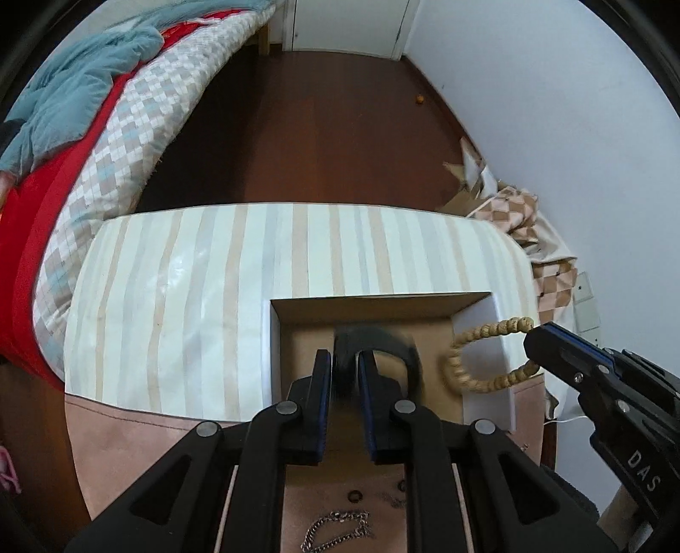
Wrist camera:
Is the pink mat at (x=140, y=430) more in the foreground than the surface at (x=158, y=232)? yes
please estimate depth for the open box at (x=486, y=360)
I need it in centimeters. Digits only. 19.5
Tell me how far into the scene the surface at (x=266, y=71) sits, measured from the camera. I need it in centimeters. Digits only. 115.2
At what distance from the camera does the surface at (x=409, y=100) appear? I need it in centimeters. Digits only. 120.1
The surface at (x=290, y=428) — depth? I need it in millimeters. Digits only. 71
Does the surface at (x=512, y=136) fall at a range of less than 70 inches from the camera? yes
